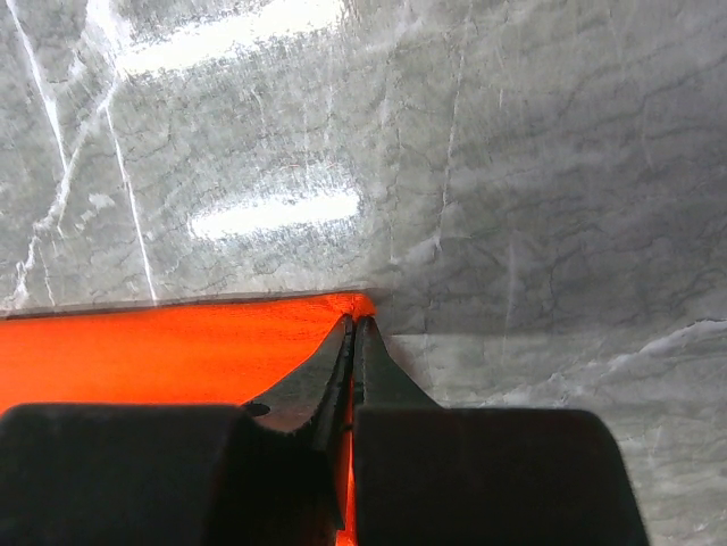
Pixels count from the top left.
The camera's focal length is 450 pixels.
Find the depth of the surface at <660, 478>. 6 inches
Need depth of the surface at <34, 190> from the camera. 6 inches
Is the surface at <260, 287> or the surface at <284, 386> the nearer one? the surface at <284, 386>
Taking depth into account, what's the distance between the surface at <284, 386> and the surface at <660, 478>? 6 inches
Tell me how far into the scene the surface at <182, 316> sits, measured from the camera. 6 inches
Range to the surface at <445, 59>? 4 inches
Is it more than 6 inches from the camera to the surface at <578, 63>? nope
